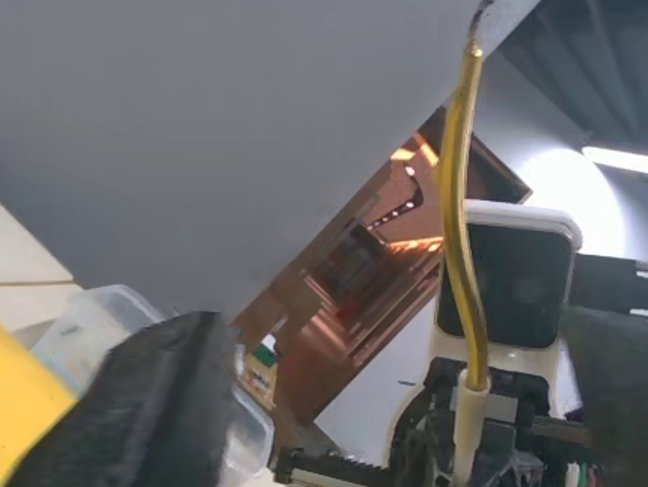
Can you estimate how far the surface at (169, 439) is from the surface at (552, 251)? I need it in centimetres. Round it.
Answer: 15 centimeters.
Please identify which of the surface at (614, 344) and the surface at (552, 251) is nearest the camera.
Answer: The surface at (614, 344).
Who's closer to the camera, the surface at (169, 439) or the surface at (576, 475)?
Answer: The surface at (169, 439).
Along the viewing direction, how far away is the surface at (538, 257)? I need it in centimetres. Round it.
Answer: 18 centimeters.
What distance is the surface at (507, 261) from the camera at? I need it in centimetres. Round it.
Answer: 19 centimeters.
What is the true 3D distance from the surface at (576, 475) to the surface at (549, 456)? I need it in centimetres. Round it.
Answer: 2 centimeters.
